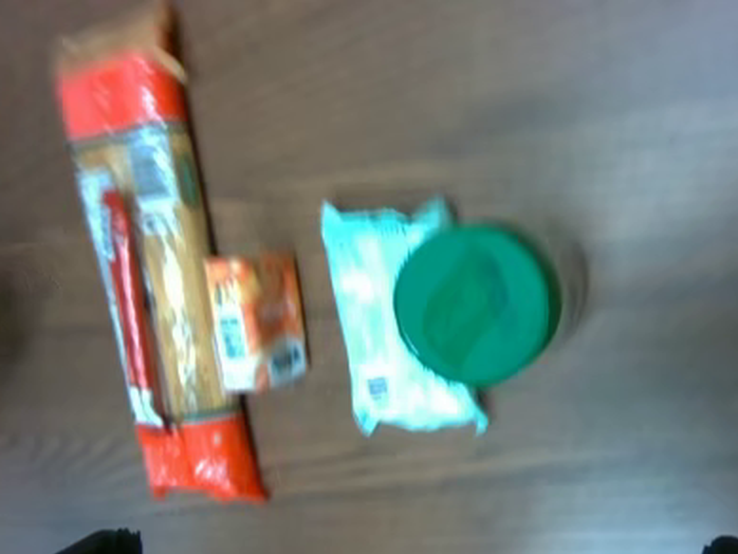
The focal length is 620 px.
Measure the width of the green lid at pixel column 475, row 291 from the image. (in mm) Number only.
64
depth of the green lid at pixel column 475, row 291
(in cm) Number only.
24.4
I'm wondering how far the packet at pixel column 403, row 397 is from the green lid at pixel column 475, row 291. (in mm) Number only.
114
